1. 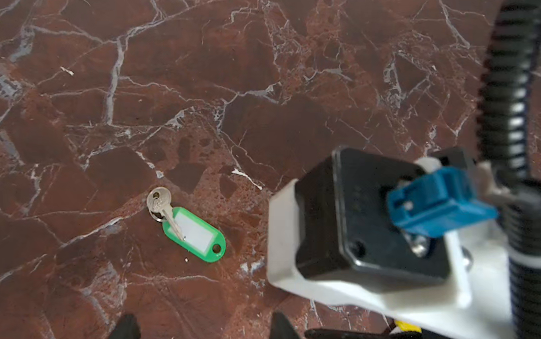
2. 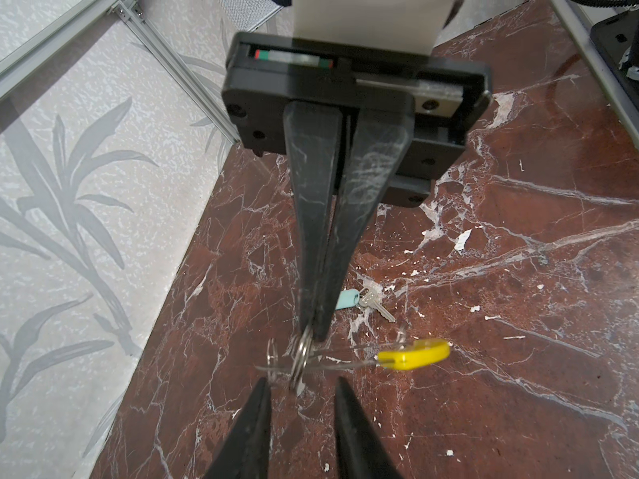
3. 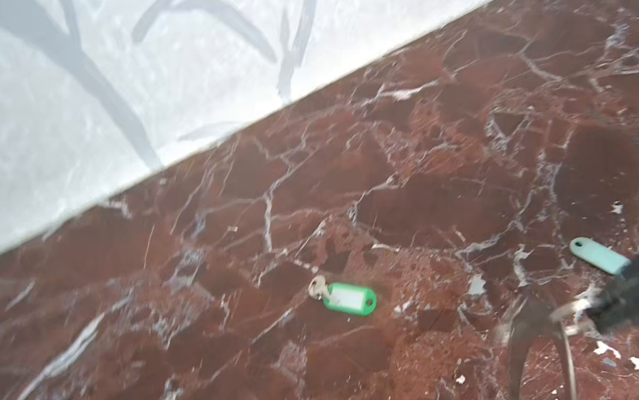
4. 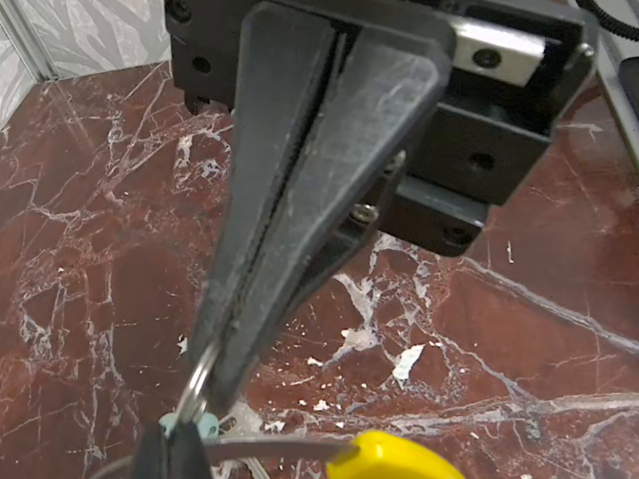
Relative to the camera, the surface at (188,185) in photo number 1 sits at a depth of 253 millimetres.
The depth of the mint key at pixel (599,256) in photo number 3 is 279 millimetres.
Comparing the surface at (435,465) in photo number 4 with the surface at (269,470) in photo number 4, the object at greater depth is the surface at (269,470) in photo number 4.
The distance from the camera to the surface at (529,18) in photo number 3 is 571 millimetres.
